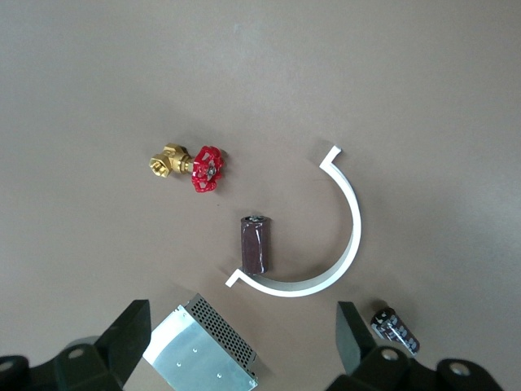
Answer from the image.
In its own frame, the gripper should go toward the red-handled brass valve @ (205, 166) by 5 cm to the left and 8 cm up.
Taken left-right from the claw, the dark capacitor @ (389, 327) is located 14 cm to the right.
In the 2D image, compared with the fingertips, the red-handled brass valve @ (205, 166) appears higher.
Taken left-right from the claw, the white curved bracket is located 3 cm to the right.
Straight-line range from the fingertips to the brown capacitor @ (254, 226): 19 cm.
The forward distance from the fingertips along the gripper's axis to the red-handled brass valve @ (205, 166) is 17 cm.
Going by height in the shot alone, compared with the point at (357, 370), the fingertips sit higher.
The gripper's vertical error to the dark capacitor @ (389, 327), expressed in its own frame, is 8 cm down.
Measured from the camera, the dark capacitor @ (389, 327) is 32 cm away.
